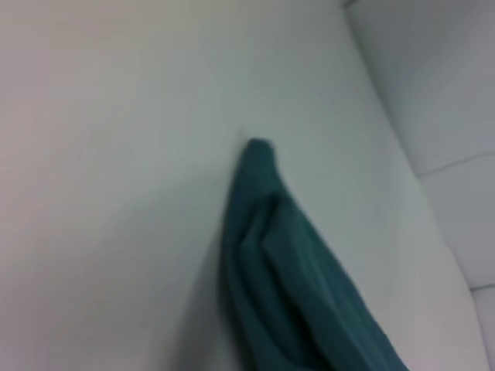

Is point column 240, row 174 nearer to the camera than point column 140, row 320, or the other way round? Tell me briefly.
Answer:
I'd say point column 140, row 320.
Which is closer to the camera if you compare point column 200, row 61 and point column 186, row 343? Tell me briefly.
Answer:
Going with point column 186, row 343.
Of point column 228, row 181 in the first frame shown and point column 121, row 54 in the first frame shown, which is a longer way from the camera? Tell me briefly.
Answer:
Point column 228, row 181 in the first frame shown is the farther one.
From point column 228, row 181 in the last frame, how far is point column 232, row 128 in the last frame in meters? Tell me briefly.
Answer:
It comes to 0.046 metres.
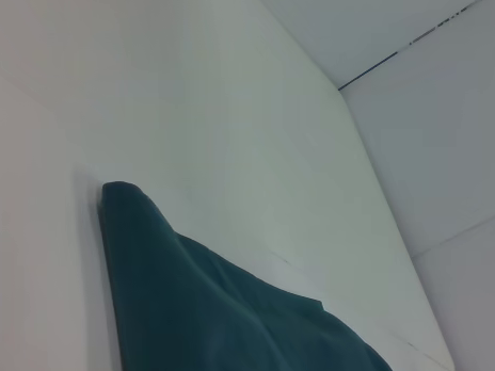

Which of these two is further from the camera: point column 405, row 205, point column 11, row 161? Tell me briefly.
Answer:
Point column 405, row 205, it's more distant.
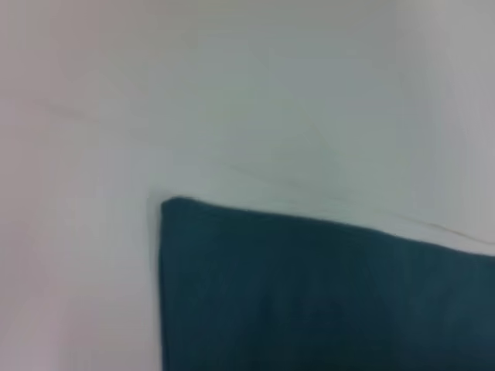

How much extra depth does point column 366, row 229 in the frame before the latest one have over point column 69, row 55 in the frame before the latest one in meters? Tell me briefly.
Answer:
The gap is 0.443 metres.
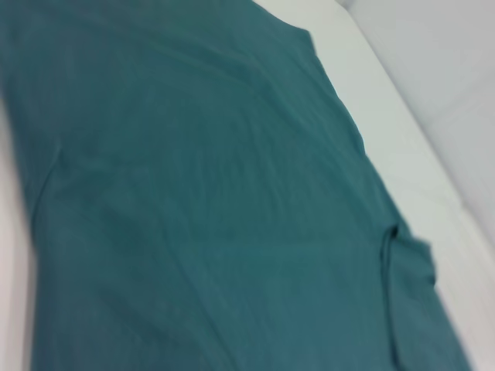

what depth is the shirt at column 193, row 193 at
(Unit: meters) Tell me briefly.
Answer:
The camera is 0.356 metres from the shirt at column 193, row 193.
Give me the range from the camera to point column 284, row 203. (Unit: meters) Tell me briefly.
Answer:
Point column 284, row 203 sits about 0.440 metres away.
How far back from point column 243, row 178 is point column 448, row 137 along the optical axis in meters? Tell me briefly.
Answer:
My estimate is 0.537 metres.
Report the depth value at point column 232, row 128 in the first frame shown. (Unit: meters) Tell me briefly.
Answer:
Point column 232, row 128 in the first frame shown sits about 0.316 metres away.
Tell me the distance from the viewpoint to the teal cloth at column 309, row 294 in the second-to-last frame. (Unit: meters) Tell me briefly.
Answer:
It's 0.313 metres away.
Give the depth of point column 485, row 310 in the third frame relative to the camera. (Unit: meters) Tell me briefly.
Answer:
0.391 metres or so.
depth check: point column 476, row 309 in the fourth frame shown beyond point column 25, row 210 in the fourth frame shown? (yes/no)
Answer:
yes
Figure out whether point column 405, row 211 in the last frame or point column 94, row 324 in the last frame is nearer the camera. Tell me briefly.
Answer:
That's point column 94, row 324 in the last frame.
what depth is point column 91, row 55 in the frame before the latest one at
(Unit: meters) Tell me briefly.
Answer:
0.338 metres or so.
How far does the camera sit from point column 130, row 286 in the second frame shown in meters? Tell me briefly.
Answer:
Maybe 0.345 metres.
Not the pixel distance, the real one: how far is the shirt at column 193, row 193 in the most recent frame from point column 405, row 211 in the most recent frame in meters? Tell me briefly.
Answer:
They're about 0.399 metres apart.
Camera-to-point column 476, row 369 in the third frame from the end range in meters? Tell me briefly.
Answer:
I'd estimate 0.903 metres.
